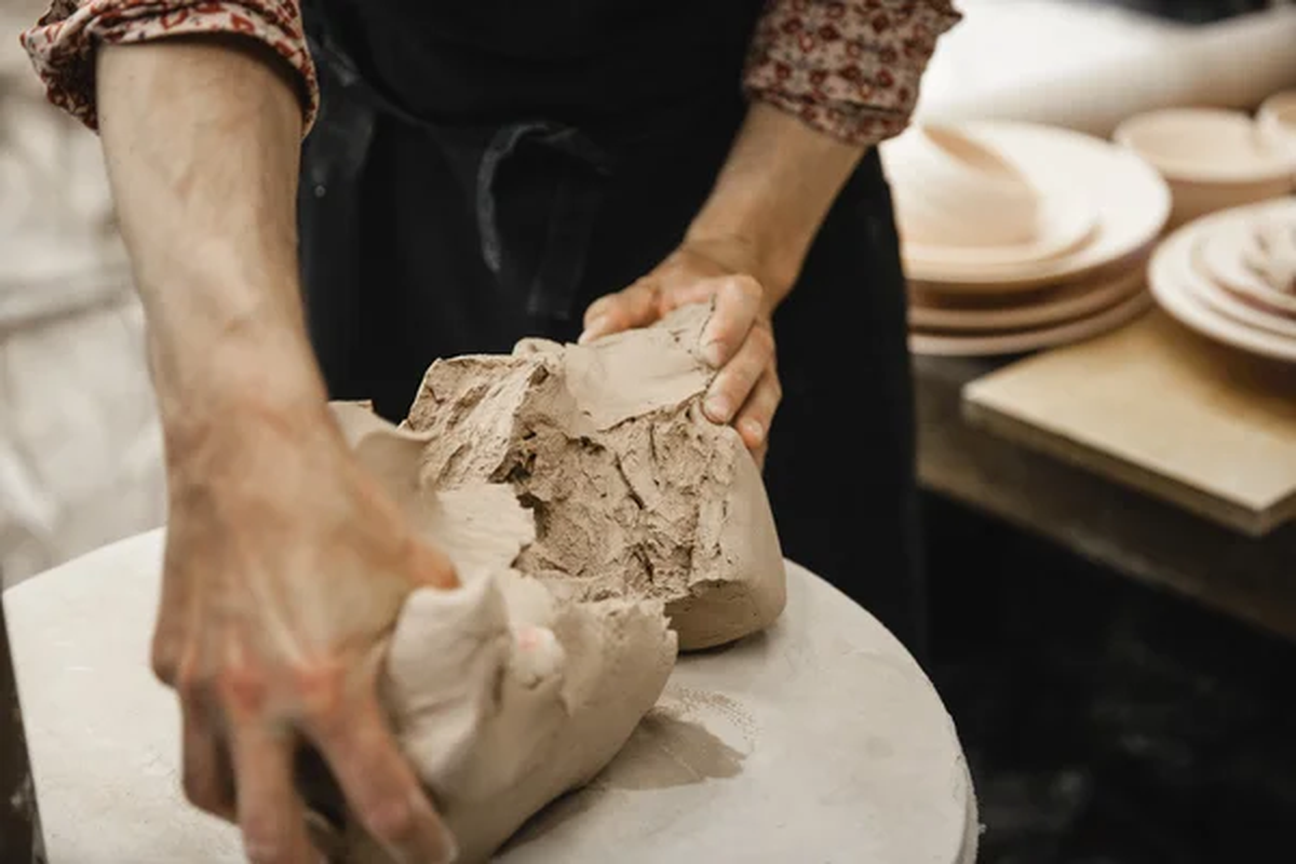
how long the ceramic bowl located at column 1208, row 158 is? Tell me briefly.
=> About 0.5ft, I think.
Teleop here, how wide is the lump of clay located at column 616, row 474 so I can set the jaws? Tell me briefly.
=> Something like 0.5ft.
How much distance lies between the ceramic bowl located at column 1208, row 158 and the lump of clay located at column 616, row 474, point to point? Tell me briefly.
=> Roughly 3.5ft.
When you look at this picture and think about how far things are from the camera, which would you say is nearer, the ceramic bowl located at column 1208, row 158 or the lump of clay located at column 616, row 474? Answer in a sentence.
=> The lump of clay is closest.
